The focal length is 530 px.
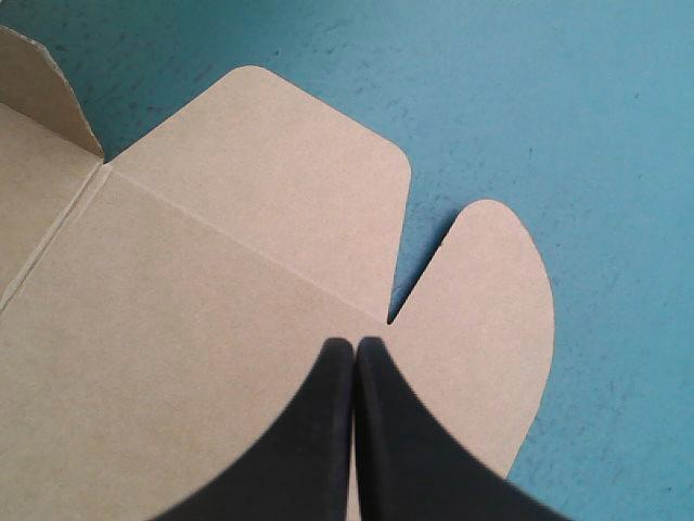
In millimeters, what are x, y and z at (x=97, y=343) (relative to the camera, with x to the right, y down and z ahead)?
(-131, 57, 285)

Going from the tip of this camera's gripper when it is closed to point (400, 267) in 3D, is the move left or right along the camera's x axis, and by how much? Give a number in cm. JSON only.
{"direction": "right", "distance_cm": 3.1}

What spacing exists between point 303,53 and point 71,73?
0.132 metres

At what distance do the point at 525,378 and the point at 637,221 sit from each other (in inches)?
4.96

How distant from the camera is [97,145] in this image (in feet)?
0.934

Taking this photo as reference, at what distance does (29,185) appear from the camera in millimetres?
292

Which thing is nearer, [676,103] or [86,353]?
[86,353]

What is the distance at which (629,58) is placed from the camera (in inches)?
14.30

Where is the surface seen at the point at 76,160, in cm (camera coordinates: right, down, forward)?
(-14.8, -4.1, 29.7)

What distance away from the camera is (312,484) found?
0.066 metres

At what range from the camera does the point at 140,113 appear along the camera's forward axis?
30.7 cm

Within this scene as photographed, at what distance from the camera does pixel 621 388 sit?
1.083ft

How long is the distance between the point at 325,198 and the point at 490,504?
10.34 inches

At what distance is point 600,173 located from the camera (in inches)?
13.70

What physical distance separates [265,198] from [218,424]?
0.418 feet

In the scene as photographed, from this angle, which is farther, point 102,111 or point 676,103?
point 676,103

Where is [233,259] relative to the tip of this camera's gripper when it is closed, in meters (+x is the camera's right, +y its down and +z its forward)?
(-0.065, -0.018, 0.182)

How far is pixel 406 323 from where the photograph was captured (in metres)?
0.314

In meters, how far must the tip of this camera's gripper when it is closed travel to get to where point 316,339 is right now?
0.185

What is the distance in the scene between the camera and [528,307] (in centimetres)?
32.8

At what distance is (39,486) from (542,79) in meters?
0.370

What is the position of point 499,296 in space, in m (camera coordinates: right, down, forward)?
(0.093, 0.037, 0.326)

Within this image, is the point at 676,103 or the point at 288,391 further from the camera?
the point at 676,103

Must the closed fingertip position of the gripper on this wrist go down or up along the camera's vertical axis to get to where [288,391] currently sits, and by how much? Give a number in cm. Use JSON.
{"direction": "down", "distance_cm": 5.4}

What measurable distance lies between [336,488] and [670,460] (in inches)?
13.61
